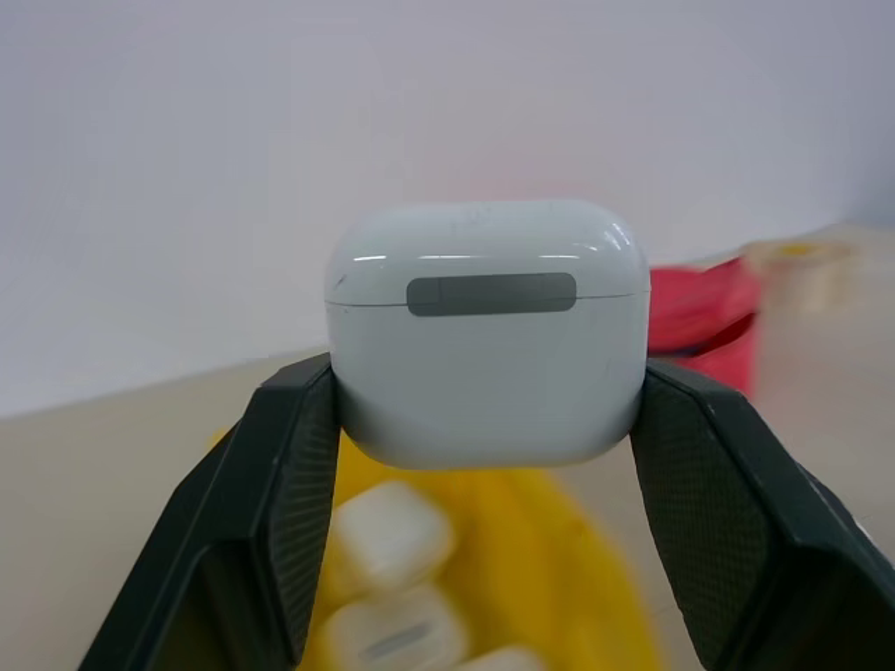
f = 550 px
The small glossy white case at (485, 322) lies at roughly 8 cm from the camera.
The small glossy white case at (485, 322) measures 5 cm across.
